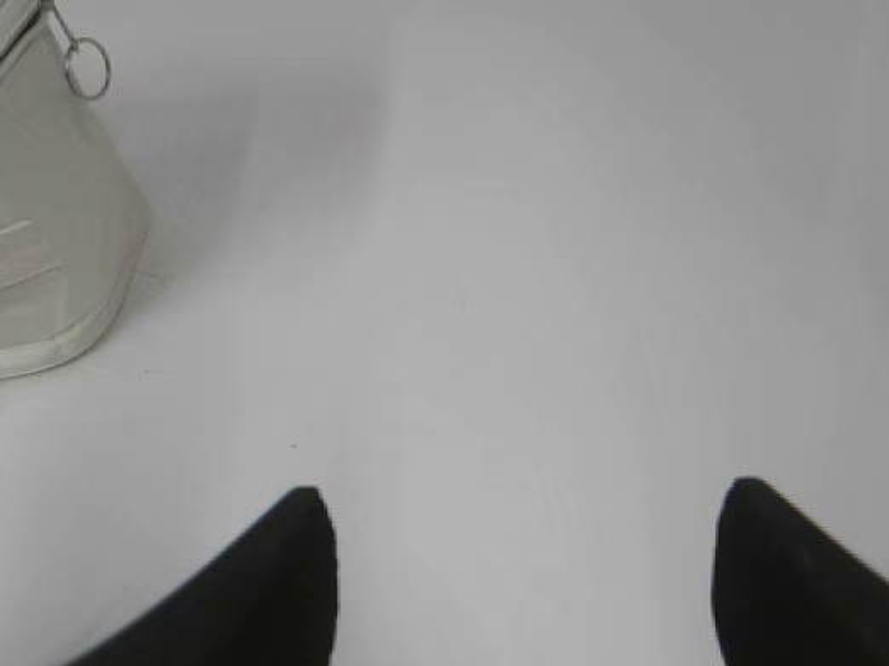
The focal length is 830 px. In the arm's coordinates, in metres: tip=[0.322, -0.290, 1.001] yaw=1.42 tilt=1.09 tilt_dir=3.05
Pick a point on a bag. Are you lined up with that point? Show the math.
Bag: at (45, 223)
Spot straight below the gripper: below the picture
Error right in the picture ≈ -0.239 m
Error up in the picture ≈ 0.253 m
Picture right, in the arm's axes = (cos(yaw), sin(yaw)) = (cos(1.42), sin(1.42)) = (0.150, 0.989)
Picture up, in the arm's axes = (-sin(yaw), cos(yaw)) = (-0.989, 0.150)
Move = error right × picture right + error up × picture up = -0.239 × (0.150, 0.989) + 0.253 × (-0.989, 0.150) = (-0.286, -0.198) m
Goal = tip + move = (0.322, -0.290) + (-0.286, -0.198) = (0.036, -0.488) m
Distance to move = √((-0.286)² + (-0.198)²) = 0.348 m
Lined up (within 0.02 m)? 0.348 ≥ 0.02, so no
